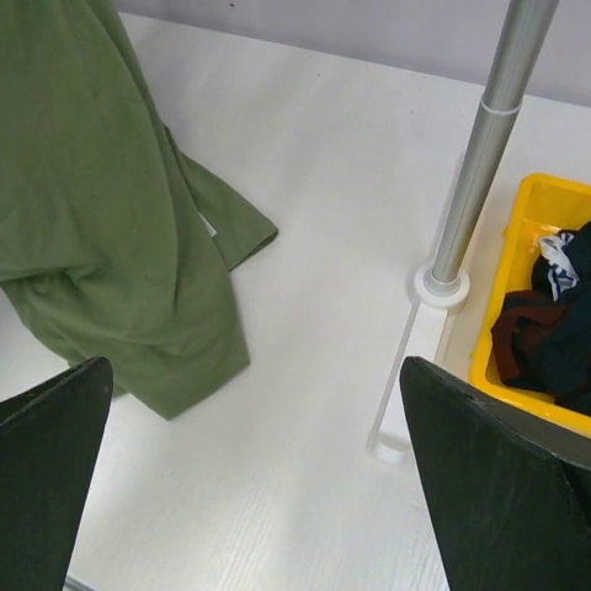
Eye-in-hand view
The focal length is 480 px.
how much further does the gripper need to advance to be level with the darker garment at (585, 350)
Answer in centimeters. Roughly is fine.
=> Roughly 15 cm.
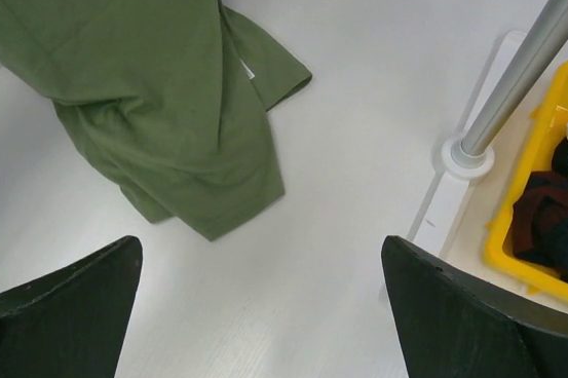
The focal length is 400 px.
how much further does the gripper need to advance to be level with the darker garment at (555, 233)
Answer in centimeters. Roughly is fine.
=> Roughly 12 cm.
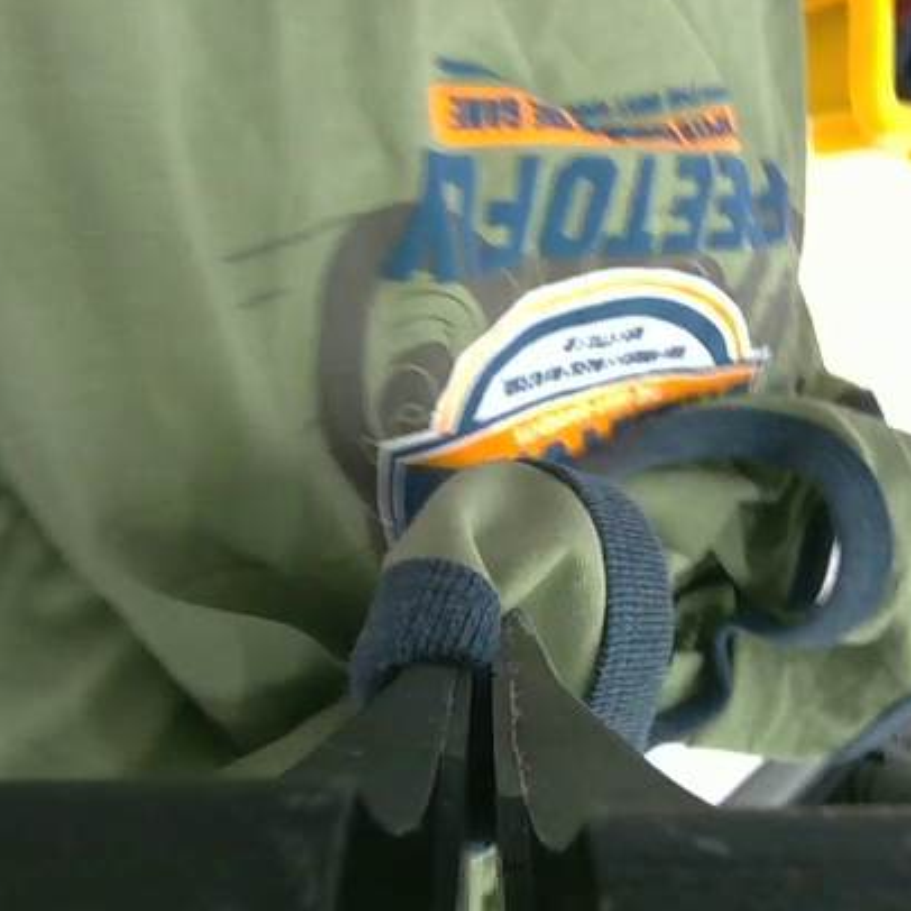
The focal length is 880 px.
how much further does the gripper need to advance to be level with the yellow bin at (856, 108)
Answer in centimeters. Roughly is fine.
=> Roughly 23 cm.
